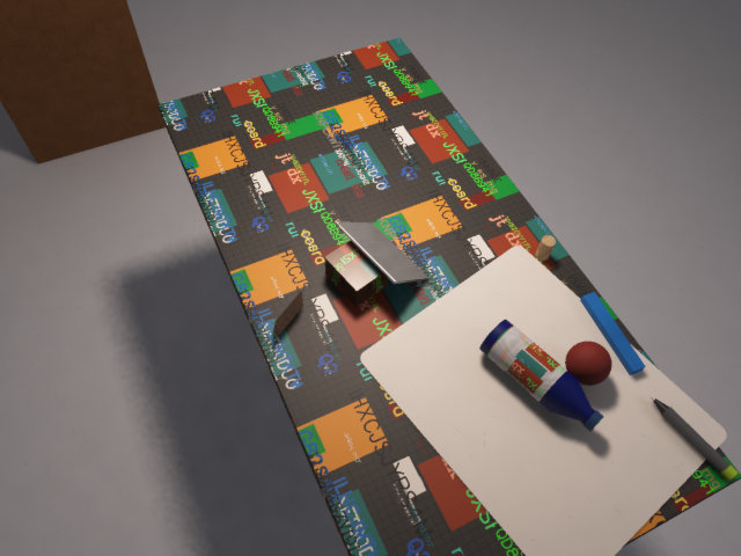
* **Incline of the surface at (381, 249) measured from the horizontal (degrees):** 40 degrees
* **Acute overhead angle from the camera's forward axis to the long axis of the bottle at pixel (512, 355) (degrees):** 47 degrees
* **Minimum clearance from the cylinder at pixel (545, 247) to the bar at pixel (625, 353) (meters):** 0.093 metres
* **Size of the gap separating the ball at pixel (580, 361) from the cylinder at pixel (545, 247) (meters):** 0.179 metres
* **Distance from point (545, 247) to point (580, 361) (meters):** 0.223 metres
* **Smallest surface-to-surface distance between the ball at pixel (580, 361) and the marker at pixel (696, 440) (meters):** 0.073 metres
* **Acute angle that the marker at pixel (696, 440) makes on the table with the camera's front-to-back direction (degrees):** 40 degrees
